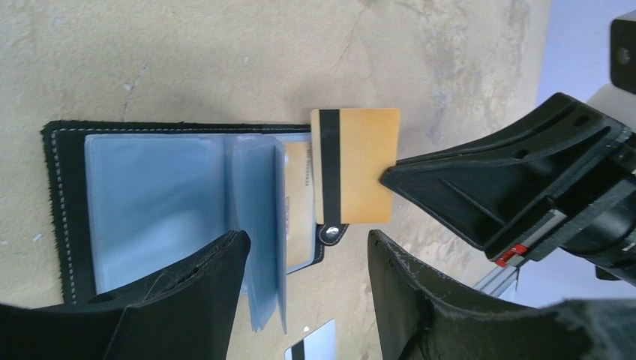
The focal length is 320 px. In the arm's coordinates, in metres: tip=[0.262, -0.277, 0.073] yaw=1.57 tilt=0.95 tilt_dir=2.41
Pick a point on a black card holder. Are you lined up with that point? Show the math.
Black card holder: at (64, 133)
Going straight down, the gripper lands at: (251, 216)
Gap right in the image ~ -0.077 m
Gap up in the image ~ 0.048 m
Image right, in the arm's axes = (cos(yaw), sin(yaw)) = (cos(1.57), sin(1.57)) = (0.001, 1.000)
Image up, in the arm's axes = (-sin(yaw), cos(yaw)) = (-1.000, 0.001)
Move = gap right * image right + gap up * image up = -0.077 * (0.001, 1.000) + 0.048 * (-1.000, 0.001) = (-0.048, -0.077) m
Target = tip + move = (0.262, -0.277) + (-0.048, -0.077) = (0.214, -0.354) m
Distance to move = sqrt((-0.048)**2 + (-0.077)**2) = 0.091 m
Lined up (within 0.02 m)? 0.091 >= 0.02, so no
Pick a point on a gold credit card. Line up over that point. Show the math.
Gold credit card: at (354, 133)
Going straight down, the gripper lands at: (251, 216)
Gap right in the image ~ 0.058 m
Gap up in the image ~ 0.047 m
Image right, in the arm's axes = (cos(yaw), sin(yaw)) = (cos(1.57), sin(1.57)) = (0.001, 1.000)
Image up, in the arm's axes = (-sin(yaw), cos(yaw)) = (-1.000, 0.001)
Move = gap right * image right + gap up * image up = 0.058 * (0.001, 1.000) + 0.047 * (-1.000, 0.001) = (-0.047, 0.058) m
Target = tip + move = (0.262, -0.277) + (-0.047, 0.058) = (0.215, -0.219) m
Distance to move = sqrt((-0.047)**2 + 0.058**2) = 0.075 m
Lined up to begin with (within 0.02 m)? 0.075 >= 0.02, so no
